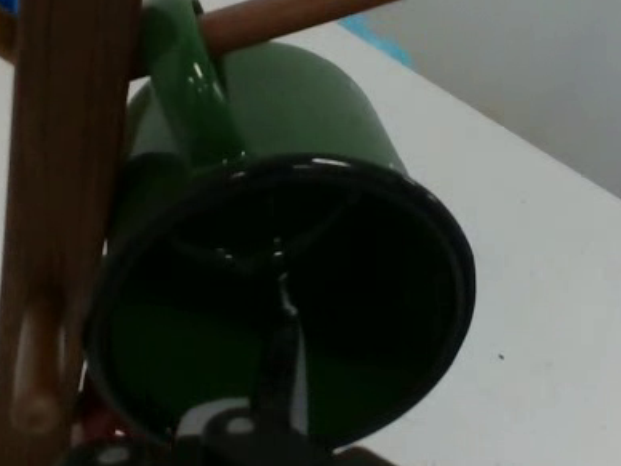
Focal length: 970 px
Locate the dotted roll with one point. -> This photo doesn't show any dotted roll.
